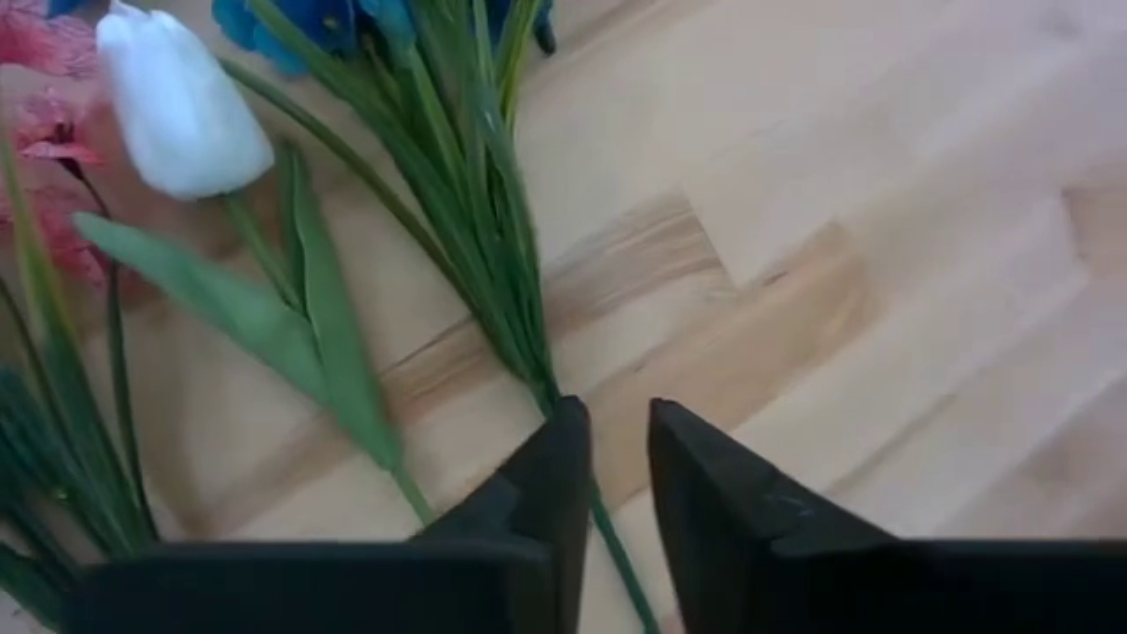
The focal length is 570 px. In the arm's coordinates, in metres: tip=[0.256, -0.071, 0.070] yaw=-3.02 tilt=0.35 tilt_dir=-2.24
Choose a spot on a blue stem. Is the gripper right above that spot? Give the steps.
Blue stem: pixel (502, 300)
Going straight down, the gripper lands at: (542, 359)
Error right in the image ≈ -0.014 m
Error up in the image ≈ 0.020 m
Image right, in the arm's axes = (cos(yaw), sin(yaw)) = (cos(-3.02), sin(-3.02)) = (-0.993, -0.121)
Image up, in the arm's axes = (-sin(yaw), cos(yaw)) = (0.121, -0.993)
Move = error right * image right + error up * image up = -0.014 * (-0.993, -0.121) + 0.020 * (0.121, -0.993) = (0.016, -0.018) m
Goal = tip + move = (0.256, -0.071) + (0.016, -0.018) = (0.272, -0.089) m
Distance to move = sqrt(0.016^2 + (-0.018)^2) = 0.024 m
Lined up (within 0.02 m)? 0.024 >= 0.02, so no
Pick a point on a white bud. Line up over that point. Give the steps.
White bud: pixel (173, 120)
Going straight down, the gripper lands at: (542, 359)
Error right in the image ≈ -0.091 m
Error up in the image ≈ 0.064 m
Image right, in the arm's axes = (cos(yaw), sin(yaw)) = (cos(-3.02), sin(-3.02)) = (-0.993, -0.121)
Image up, in the arm's axes = (-sin(yaw), cos(yaw)) = (0.121, -0.993)
Move = error right * image right + error up * image up = -0.091 * (-0.993, -0.121) + 0.064 * (0.121, -0.993) = (0.098, -0.053) m
Goal = tip + move = (0.256, -0.071) + (0.098, -0.053) = (0.354, -0.124) m
Distance to move = sqrt(0.098^2 + (-0.053)^2) = 0.111 m
Lined up before the move (within 0.02 m)? 0.111 >= 0.02, so no
